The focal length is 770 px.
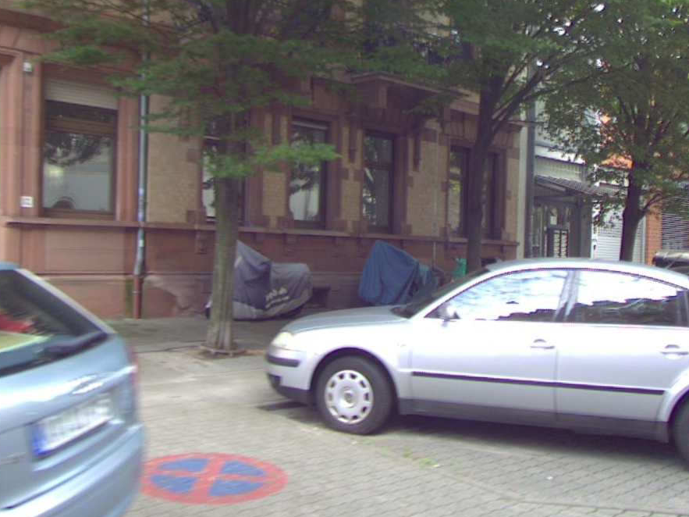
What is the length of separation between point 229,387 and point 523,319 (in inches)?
116

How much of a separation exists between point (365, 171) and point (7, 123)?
725 cm

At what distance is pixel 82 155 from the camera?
17225 millimetres

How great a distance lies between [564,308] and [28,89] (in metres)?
8.65

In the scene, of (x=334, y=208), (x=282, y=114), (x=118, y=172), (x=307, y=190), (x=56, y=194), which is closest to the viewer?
(x=118, y=172)

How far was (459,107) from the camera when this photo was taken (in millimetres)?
18007

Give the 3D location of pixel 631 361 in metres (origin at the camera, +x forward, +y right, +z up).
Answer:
(5.78, 2.08, -0.72)

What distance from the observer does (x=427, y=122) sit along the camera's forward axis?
56.7ft

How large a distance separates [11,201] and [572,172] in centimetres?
1606

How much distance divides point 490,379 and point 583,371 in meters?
0.67

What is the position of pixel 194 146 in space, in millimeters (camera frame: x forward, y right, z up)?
(13015, -2551, 1826)

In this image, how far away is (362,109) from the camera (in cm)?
1566

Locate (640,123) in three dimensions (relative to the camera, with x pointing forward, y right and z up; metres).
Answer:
(17.34, 6.39, 2.80)

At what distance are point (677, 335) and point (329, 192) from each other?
10247mm

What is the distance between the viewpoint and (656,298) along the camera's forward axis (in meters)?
5.85

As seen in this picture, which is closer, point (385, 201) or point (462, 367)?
point (462, 367)

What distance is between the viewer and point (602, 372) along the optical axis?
5823 mm

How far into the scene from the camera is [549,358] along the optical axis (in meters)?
5.91

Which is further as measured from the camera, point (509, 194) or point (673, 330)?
point (509, 194)

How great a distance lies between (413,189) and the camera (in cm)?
1703

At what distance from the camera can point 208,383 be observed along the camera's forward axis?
24.6 ft

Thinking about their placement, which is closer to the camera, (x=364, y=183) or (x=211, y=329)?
(x=211, y=329)

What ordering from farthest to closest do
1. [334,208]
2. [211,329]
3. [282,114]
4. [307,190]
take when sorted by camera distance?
[307,190] → [334,208] → [282,114] → [211,329]
